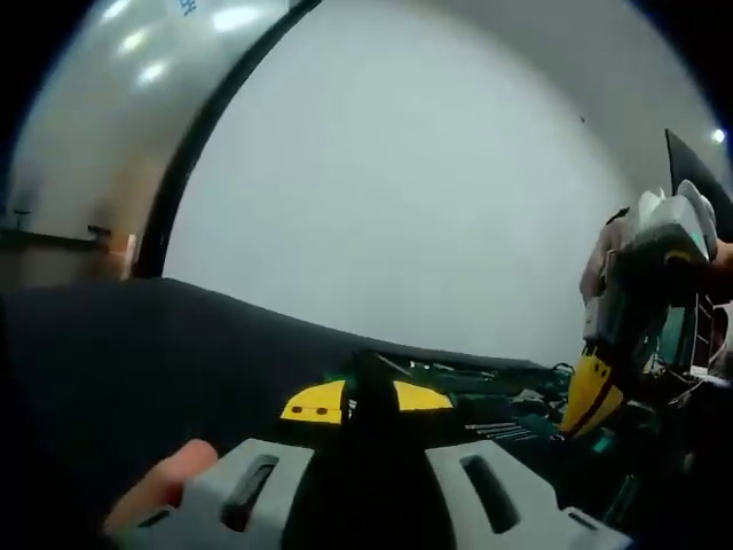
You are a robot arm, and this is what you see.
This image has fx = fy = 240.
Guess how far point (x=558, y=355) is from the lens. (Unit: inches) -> 30.9 inches
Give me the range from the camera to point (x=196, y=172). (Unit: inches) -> 18.0 inches
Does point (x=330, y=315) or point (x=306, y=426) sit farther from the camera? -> Point (x=330, y=315)
